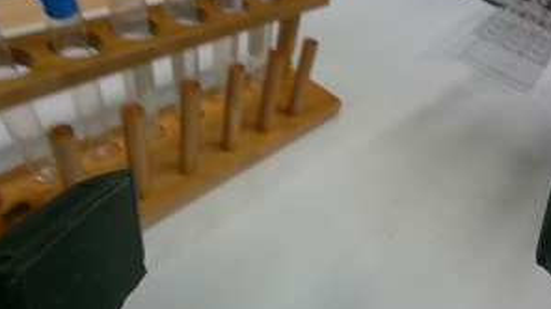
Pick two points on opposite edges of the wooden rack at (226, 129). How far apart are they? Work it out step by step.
Real size: about 9.8 cm
Edges: (109, 27), (153, 221)
Size in the image = sqrt((153 - 109)^2 + (221 - 27)^2) = 199 px
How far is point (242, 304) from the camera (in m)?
0.199
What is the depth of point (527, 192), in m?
0.300
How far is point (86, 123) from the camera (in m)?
0.202
